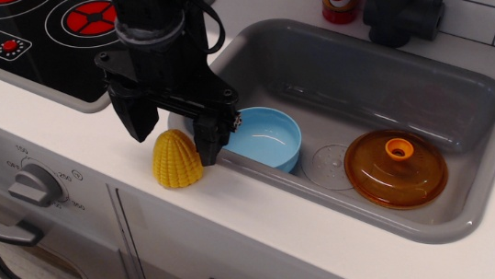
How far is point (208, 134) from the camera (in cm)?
35.3
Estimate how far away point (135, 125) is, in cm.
39.0
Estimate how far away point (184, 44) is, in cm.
33.4
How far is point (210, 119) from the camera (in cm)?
34.7
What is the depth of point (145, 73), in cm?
33.7
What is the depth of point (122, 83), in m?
0.368
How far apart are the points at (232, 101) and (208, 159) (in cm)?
6.0
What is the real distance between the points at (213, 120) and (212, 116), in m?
0.003
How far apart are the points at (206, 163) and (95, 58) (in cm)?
10.0
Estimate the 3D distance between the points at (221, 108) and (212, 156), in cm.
4.0
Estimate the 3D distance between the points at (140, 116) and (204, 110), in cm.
6.4
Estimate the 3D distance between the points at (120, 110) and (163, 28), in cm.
9.2
